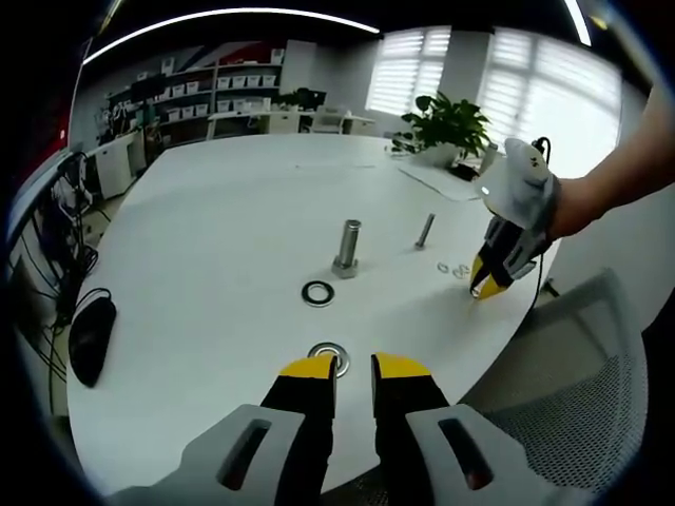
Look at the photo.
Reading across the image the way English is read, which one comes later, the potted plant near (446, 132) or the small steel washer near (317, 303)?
the potted plant
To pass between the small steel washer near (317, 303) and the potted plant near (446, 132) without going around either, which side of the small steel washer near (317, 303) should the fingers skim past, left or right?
right
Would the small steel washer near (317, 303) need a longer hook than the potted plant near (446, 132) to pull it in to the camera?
no
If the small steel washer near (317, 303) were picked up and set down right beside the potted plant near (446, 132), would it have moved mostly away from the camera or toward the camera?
away from the camera
